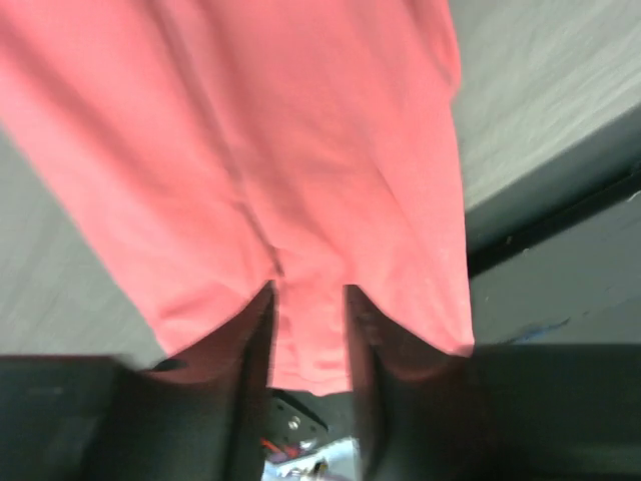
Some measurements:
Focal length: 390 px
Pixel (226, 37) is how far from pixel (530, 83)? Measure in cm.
I get 12.8 cm.
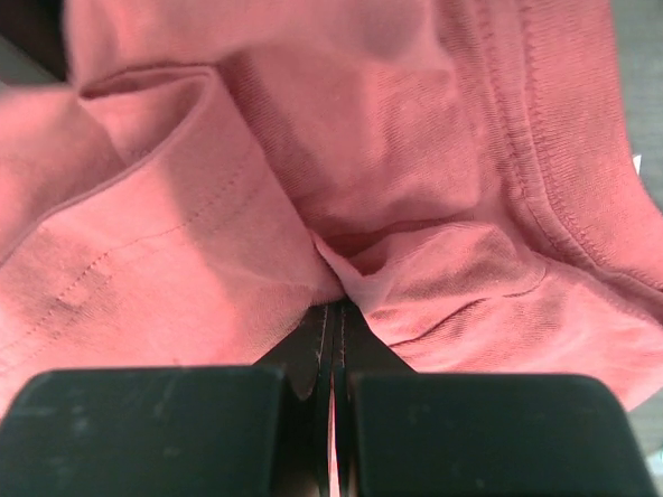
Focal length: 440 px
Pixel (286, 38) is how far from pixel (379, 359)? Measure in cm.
I get 7.3 cm.
